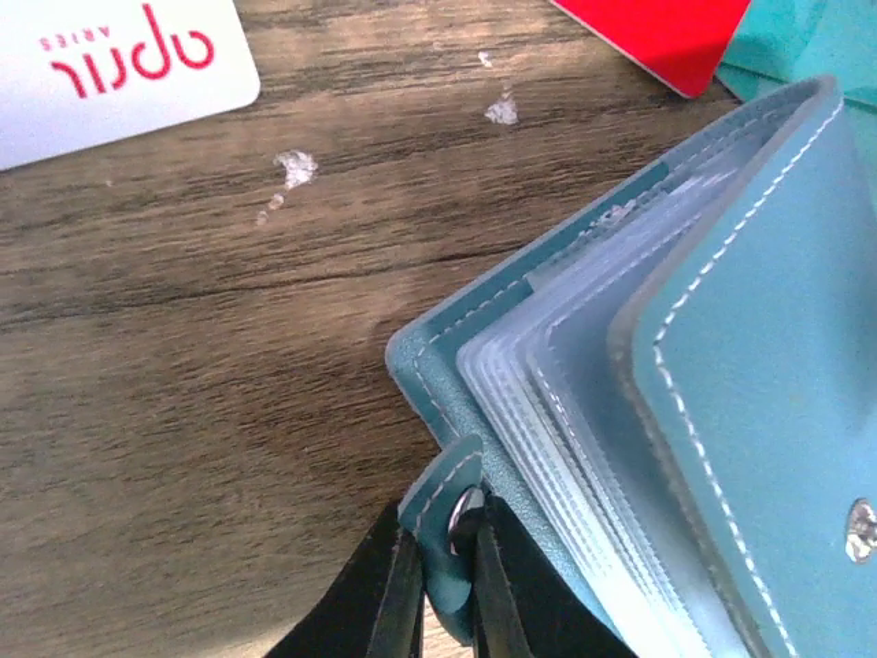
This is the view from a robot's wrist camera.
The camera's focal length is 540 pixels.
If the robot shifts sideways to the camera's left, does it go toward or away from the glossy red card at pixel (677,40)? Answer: Away from
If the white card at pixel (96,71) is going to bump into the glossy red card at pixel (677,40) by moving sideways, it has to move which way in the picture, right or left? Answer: Right
